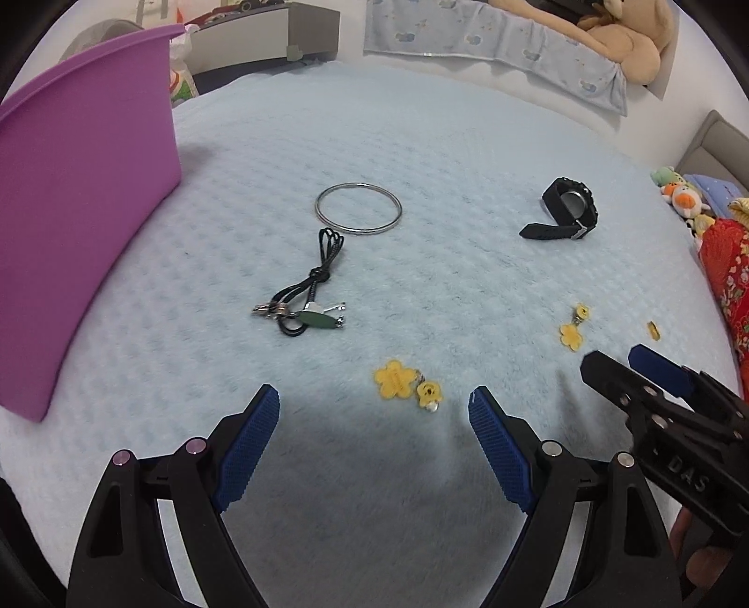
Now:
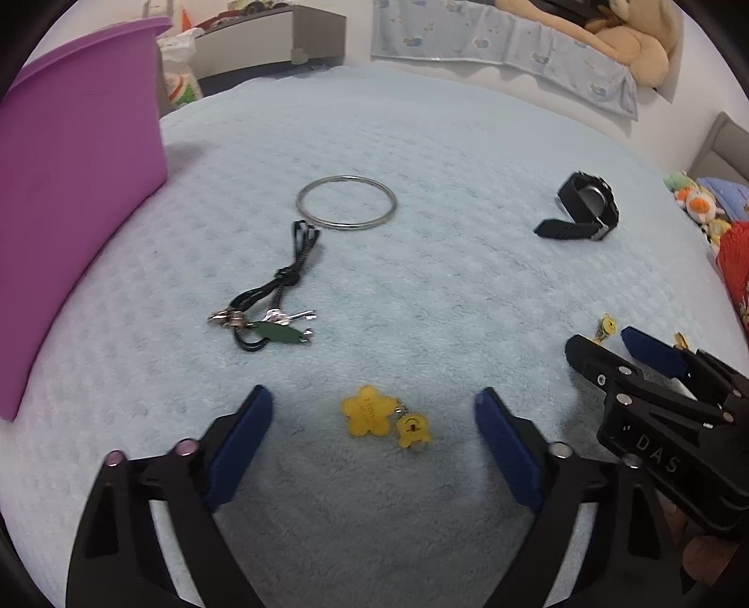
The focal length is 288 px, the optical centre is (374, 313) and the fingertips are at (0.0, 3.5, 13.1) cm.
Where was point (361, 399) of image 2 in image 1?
[389, 370]
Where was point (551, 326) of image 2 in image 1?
[535, 310]
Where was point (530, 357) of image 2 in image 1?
[516, 336]
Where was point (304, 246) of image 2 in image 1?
[332, 250]
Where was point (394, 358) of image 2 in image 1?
[410, 340]
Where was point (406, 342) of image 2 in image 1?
[418, 327]
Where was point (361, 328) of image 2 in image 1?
[383, 316]
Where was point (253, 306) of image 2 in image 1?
[292, 299]
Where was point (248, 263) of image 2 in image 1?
[281, 263]
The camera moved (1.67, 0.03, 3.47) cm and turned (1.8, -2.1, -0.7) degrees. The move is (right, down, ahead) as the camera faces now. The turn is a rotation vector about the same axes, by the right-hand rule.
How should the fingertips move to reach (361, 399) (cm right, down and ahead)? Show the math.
Same point in image 1: (389, 370)
Lens distortion: small
Without the rotation = (389, 370) rotated by (-1.8, 2.1, 0.7) degrees = (399, 380)
Disparity in x = 399 - 361 = 38 px
Pixels from centre = 399 - 374 = 25 px
Depth = (focal length * move right - pixels from centre * move ahead) / disparity = (288 * 1.67 - 25 * 3.47) / 38 = (480.96 - 86.75) / 38 = 394.21 / 38 = 10.4 cm
Right of the camera = (x - centre x) * depth / focal length = (361 - 374) * 10.4 / 288 = -0.5 cm
Down from the camera = (y - centre y) * depth / focal length = (399 - 313) * 10.4 / 288 = 3.1 cm
Offset = (right, down, depth) - fingertips = (-0.5, 3.1, 10.4) - (0.0, 3.5, 13.1) = (-0.5, -0.4, -2.7) cm
Between the fingers? yes
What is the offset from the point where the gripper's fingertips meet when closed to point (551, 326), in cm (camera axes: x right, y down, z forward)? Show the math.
Same point in image 1: (535, 310)
Lens distortion: too large to triangulate
Estimated depth: about 13.8 cm
Right of the camera: about 9.8 cm
Down from the camera: about 0.7 cm
Offset = (right, down, depth) - fingertips = (9.8, 0.7, 13.8) - (0.0, 3.5, 13.1) = (9.8, -2.8, 0.7) cm
Between the fingers? no
